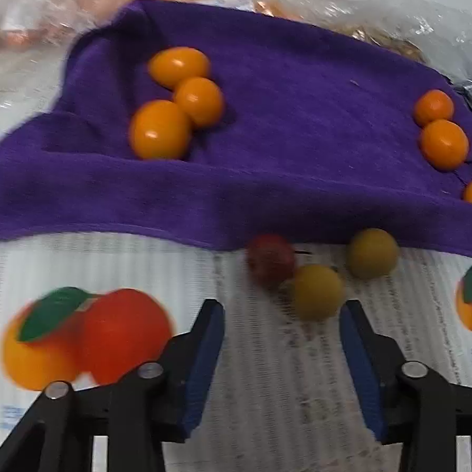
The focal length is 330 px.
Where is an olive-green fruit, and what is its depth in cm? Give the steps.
Position in the image: (317, 292)
Edges: (287, 292), (346, 292)
Apparent span = 346 - 287 = 59 px
Physical span ~ 2.6 cm
Depth = focal length * physical span / apparent span = 330 * 2.6 / 59 = 14.5 cm
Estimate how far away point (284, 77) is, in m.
0.252
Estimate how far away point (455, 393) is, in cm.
6.8
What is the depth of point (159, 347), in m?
0.121
